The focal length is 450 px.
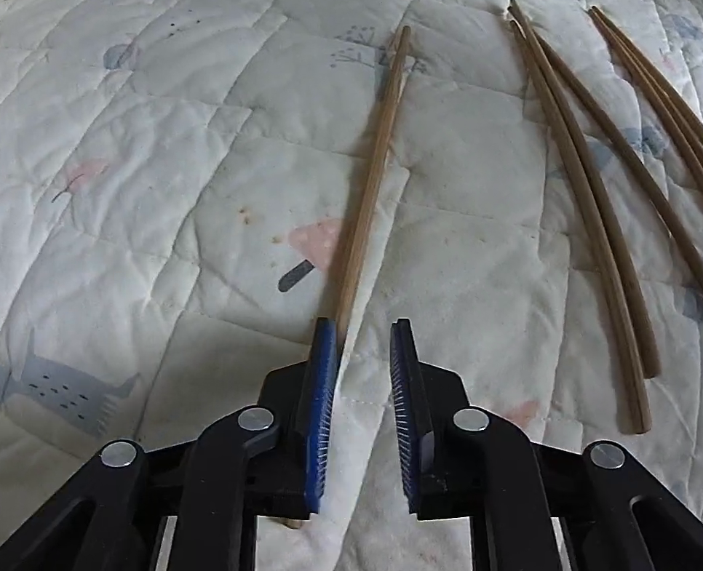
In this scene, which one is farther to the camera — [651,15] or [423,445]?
[651,15]

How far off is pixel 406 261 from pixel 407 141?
0.192 ft

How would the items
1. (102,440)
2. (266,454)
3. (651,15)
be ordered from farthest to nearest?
1. (651,15)
2. (102,440)
3. (266,454)

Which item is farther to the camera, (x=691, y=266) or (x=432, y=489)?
(x=691, y=266)

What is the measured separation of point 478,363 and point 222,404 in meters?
0.087

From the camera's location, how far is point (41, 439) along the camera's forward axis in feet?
0.408

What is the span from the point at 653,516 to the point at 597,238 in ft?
0.473

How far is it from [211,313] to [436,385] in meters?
0.087

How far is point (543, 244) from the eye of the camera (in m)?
0.171

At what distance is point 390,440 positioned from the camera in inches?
5.43

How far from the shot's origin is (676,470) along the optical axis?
0.441 feet

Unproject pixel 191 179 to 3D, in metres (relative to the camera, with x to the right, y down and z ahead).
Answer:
(-0.065, -0.042, 0.170)

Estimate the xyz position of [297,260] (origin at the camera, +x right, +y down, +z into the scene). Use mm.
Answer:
(-19, -9, 160)

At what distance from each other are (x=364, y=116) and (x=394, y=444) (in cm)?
13.7

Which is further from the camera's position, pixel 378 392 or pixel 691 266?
pixel 691 266

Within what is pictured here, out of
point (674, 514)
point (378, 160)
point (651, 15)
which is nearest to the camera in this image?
point (674, 514)

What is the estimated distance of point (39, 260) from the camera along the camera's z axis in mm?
150

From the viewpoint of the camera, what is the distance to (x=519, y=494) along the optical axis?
60 millimetres

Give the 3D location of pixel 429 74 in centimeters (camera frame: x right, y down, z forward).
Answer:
(3.9, -10.6, 20.6)

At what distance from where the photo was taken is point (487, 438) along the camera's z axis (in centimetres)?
7.4

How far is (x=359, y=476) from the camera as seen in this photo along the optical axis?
0.132 m

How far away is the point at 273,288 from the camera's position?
0.508 feet

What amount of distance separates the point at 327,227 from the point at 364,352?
0.049 m
